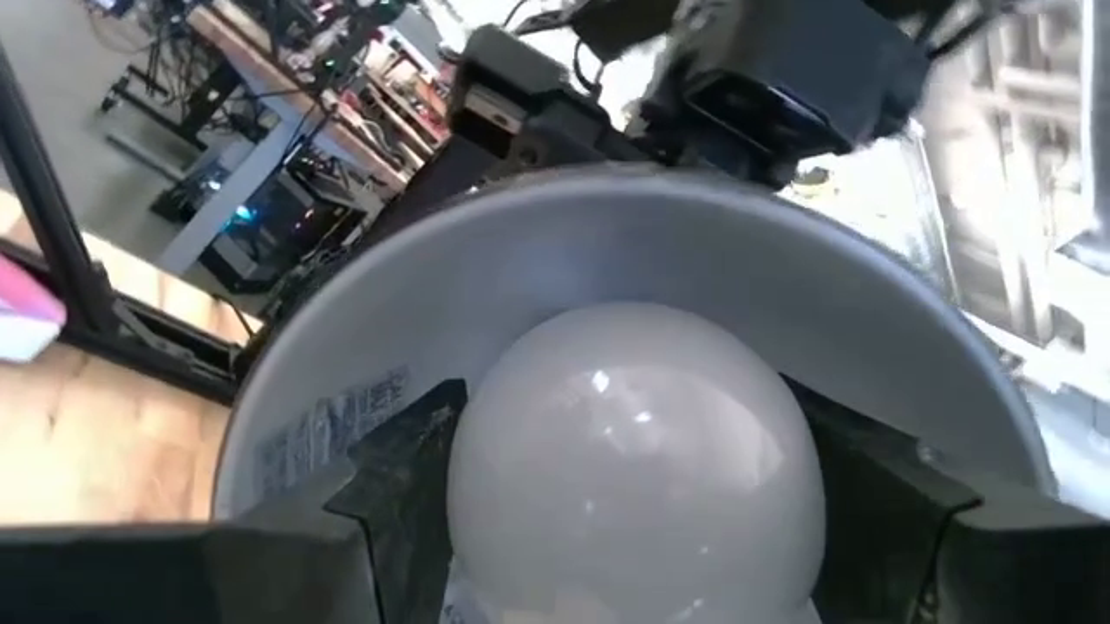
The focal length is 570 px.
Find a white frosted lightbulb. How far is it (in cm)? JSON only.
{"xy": [633, 453], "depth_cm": 7.5}
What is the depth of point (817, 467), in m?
0.080
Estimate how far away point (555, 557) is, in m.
0.075
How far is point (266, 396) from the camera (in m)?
0.090
